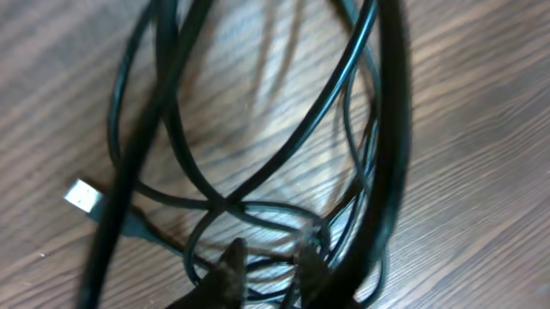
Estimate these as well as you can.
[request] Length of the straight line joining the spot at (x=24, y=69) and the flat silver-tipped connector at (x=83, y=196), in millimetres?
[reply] ~65 millimetres.
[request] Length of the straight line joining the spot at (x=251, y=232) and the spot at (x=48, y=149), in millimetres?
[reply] ~115 millimetres.
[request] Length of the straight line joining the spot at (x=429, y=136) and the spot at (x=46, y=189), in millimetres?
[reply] ~222 millimetres.
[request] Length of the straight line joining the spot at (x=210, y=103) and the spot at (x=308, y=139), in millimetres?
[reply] ~59 millimetres.
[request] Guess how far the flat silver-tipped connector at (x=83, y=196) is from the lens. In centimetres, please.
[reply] ~14.3 centimetres.
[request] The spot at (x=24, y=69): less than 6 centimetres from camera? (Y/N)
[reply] N.
